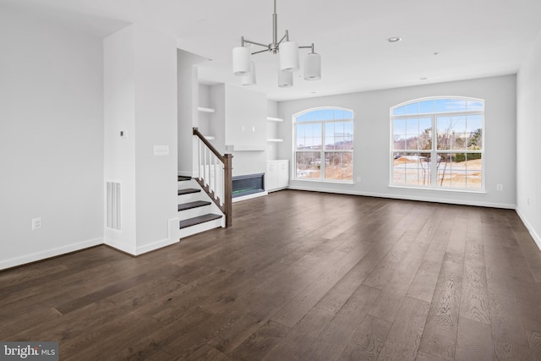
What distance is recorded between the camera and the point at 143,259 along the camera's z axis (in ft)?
11.3

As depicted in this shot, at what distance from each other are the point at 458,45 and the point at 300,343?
4527 millimetres

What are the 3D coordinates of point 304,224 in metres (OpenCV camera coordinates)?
(0.54, 0.70, 4.94)

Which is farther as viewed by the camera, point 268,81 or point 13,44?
point 268,81

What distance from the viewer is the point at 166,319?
7.06ft

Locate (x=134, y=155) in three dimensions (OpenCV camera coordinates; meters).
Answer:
(-1.53, -0.28, 3.52)

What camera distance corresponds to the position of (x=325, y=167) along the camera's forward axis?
8.66 metres

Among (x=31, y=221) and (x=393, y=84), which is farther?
(x=393, y=84)

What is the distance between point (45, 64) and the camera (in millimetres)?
3363

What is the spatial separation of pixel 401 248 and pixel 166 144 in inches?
123

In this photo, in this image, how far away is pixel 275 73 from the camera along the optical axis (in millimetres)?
5914

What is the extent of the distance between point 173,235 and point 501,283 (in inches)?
138

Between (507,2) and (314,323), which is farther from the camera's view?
(507,2)

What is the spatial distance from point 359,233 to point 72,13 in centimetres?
426

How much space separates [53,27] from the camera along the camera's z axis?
343 centimetres

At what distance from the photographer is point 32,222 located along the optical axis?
10.9ft

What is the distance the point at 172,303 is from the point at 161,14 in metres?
2.86

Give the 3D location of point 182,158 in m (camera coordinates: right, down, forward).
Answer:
(-1.53, -0.38, 5.39)

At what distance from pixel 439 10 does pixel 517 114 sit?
380 centimetres

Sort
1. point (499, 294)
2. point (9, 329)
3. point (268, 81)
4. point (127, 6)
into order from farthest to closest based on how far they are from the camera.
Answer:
point (268, 81) → point (127, 6) → point (499, 294) → point (9, 329)

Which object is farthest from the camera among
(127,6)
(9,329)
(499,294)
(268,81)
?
(268,81)

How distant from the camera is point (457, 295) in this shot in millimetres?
2516

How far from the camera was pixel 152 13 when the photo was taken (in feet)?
10.7
